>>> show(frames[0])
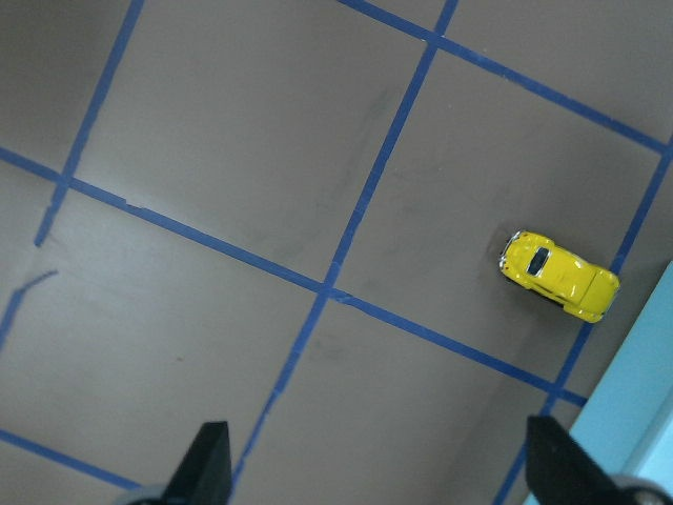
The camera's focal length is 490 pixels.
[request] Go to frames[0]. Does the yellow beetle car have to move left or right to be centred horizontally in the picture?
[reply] left
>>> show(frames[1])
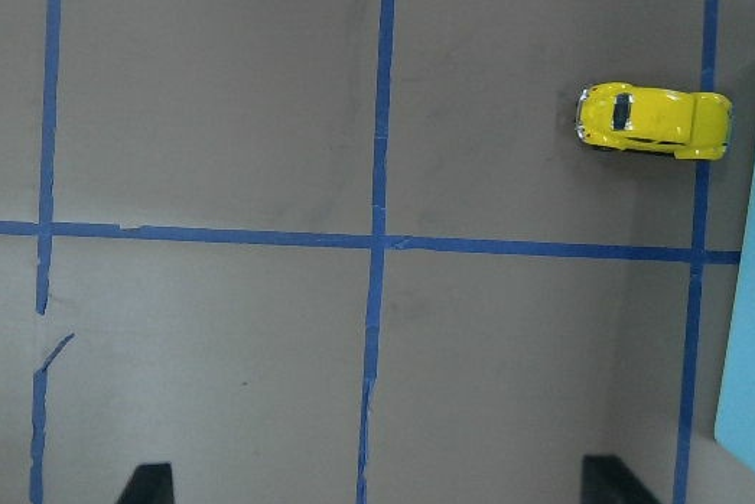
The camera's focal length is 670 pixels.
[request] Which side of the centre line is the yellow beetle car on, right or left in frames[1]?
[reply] right
